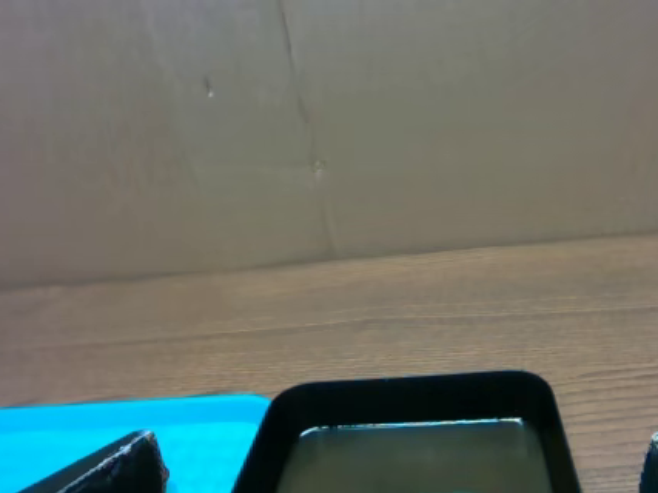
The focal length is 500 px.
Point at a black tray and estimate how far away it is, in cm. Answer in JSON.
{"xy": [370, 441], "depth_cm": 34.4}
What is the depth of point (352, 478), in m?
0.32
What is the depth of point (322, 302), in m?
0.55
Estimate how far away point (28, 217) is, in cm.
65.9
